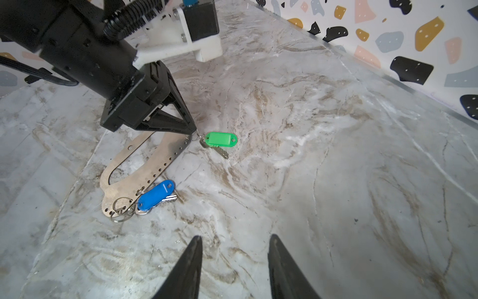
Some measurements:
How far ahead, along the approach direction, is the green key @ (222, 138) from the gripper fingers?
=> ~16.9 centimeters
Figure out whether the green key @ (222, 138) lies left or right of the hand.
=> left
